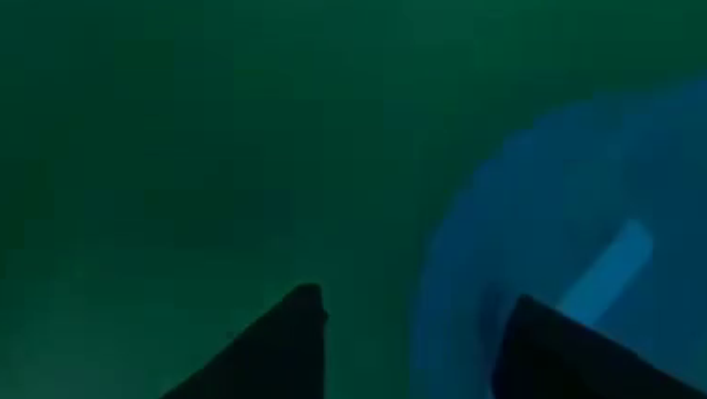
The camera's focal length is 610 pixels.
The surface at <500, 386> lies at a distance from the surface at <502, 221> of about 5.0 centimetres.
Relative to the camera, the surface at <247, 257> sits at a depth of 12.8 centimetres.
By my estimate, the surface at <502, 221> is 13.4 centimetres from the camera.
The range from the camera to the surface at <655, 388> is 6.6 centimetres.
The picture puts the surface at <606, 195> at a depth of 13.7 centimetres.
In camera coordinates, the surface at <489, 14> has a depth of 13.4 centimetres.
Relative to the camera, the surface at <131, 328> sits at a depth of 12.3 centimetres.
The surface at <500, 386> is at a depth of 9.1 centimetres.
